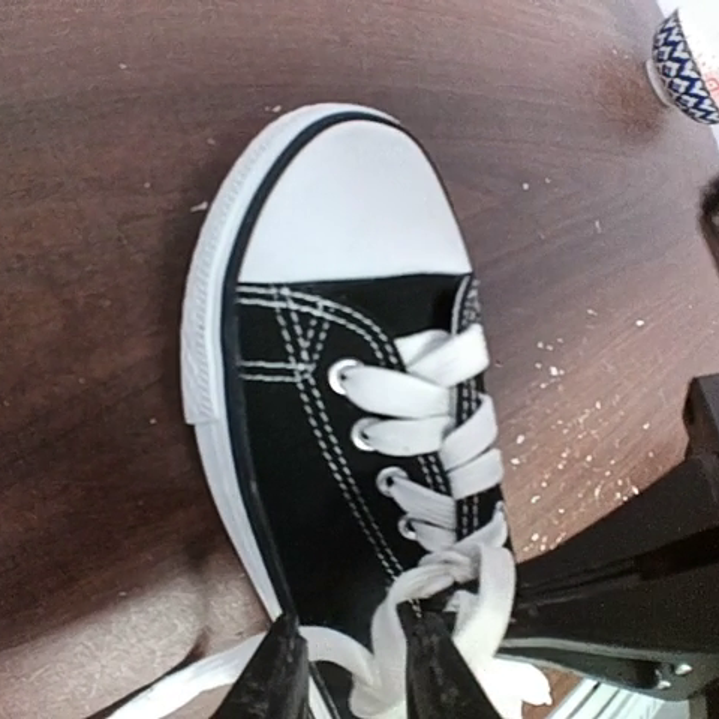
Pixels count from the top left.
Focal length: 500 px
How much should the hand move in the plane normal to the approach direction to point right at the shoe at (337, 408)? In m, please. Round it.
left 0.01, then up 0.03
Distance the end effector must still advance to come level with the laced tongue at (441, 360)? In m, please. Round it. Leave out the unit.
0.05
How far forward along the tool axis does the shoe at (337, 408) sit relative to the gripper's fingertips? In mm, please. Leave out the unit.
48
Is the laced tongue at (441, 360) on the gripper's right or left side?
right
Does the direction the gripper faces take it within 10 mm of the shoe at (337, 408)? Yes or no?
No.
